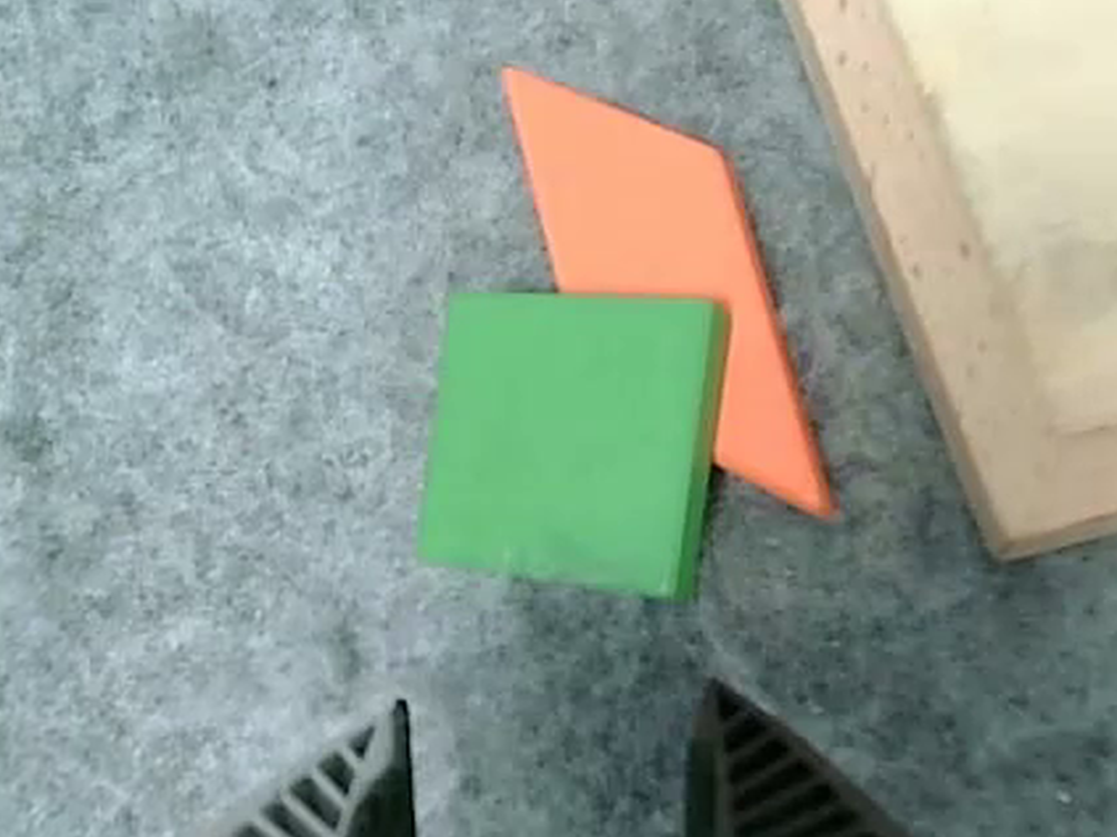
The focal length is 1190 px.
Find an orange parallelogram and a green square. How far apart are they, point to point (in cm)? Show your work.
Orange parallelogram: at (643, 204), depth ≈ 15.3 cm
Green square: at (571, 442), depth ≈ 14.3 cm
Offset across the image ≈ 3.3 cm
Depth offset = 15.3 − 14.3 = 1.0 cm
Total distance = √(offset across the image² + depth offset²) = √(3.3² + 1.0²) = 3.4 cm
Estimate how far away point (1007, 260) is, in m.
0.142
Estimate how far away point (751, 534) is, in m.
0.146
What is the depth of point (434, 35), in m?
0.172
